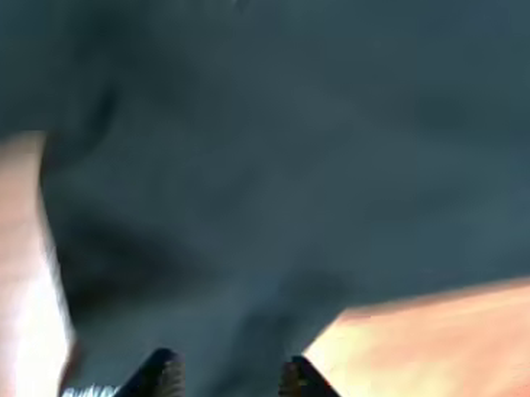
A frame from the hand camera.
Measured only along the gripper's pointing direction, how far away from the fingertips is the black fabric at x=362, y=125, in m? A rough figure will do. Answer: 0.18
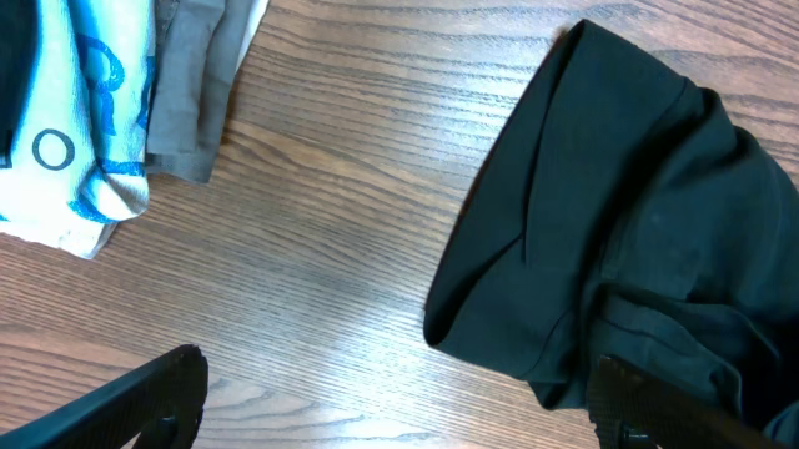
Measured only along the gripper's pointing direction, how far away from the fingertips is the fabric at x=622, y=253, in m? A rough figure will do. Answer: 0.13
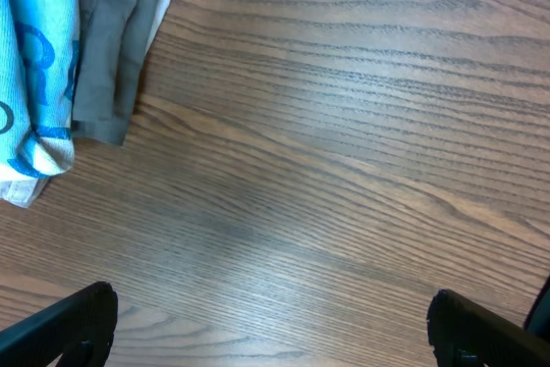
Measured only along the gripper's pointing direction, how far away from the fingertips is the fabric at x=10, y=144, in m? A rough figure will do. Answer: 0.06
